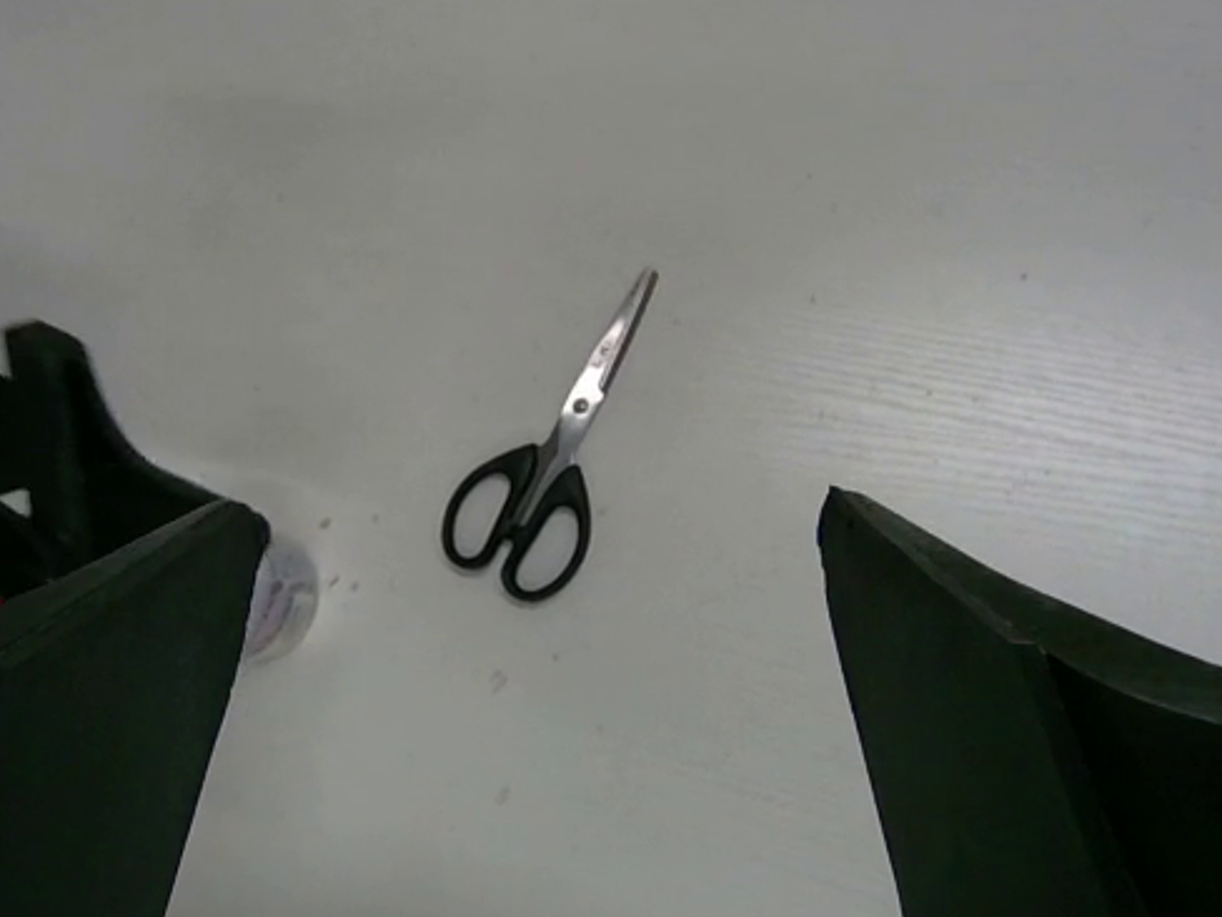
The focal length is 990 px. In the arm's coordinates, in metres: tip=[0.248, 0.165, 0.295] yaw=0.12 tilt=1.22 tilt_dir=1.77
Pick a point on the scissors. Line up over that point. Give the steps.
Scissors: pixel (542, 472)
Where the gripper would land: (713, 655)
Error right in the image ≈ -0.070 m
Error up in the image ≈ 0.080 m
Image right, in the arm's axes = (cos(yaw), sin(yaw)) = (cos(0.12), sin(0.12)) = (0.993, 0.120)
Image up, in the arm's axes = (-sin(yaw), cos(yaw)) = (-0.120, 0.993)
Move = error right · image right + error up · image up = -0.070 · (0.993, 0.120) + 0.080 · (-0.120, 0.993) = (-0.079, 0.071) m
Goal = tip + move = (0.248, 0.165) + (-0.079, 0.071) = (0.169, 0.236) m
Distance to move = √((-0.079)² + 0.071²) = 0.106 m
Lined up already (within 0.02 m)? 0.106 ≥ 0.02, so no
